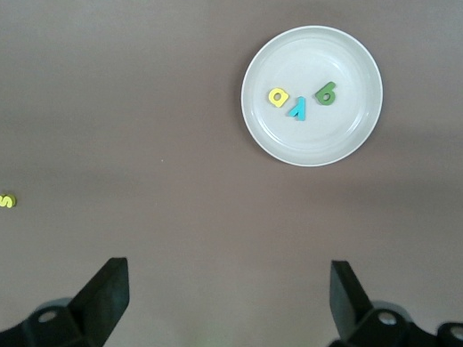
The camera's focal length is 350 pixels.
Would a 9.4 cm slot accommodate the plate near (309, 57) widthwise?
Nope.
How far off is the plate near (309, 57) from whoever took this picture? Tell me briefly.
Seen from the camera, the plate near (309, 57) lies at a depth of 0.49 m.
